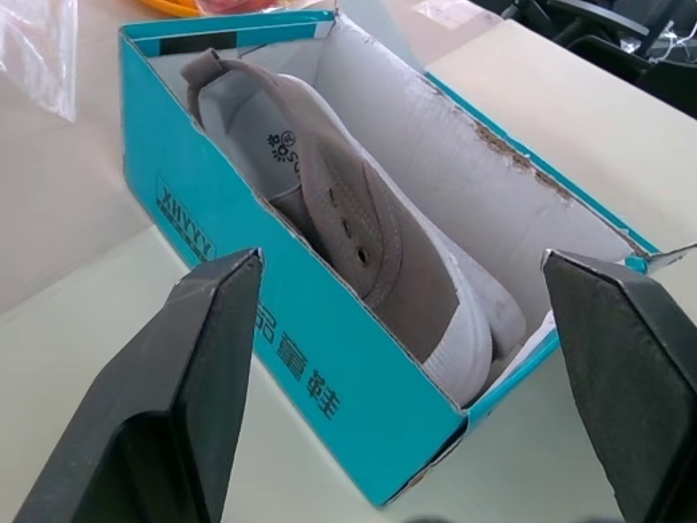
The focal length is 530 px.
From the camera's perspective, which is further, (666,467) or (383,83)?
(383,83)

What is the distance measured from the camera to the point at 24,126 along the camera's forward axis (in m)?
0.304

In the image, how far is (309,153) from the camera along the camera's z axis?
217 millimetres

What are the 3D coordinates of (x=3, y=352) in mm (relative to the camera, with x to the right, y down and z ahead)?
(-140, 37, 215)

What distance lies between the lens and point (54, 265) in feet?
0.816

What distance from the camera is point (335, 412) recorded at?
20.5cm

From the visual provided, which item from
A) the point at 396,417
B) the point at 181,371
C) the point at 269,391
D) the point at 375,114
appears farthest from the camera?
the point at 375,114

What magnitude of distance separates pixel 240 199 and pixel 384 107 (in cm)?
13.3

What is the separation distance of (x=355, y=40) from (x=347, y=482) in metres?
0.234

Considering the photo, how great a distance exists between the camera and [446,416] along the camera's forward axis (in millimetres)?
156

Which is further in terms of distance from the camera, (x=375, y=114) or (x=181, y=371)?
(x=375, y=114)

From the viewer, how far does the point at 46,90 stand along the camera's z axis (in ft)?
1.004

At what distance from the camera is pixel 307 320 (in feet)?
0.635

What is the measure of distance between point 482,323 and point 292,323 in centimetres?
7.3

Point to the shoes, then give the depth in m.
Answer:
[375,241], 0.222 m

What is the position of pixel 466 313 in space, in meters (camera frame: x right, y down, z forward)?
(0.044, 0.020, 0.198)

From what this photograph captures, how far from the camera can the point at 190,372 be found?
2.55 inches

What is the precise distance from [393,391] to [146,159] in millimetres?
170
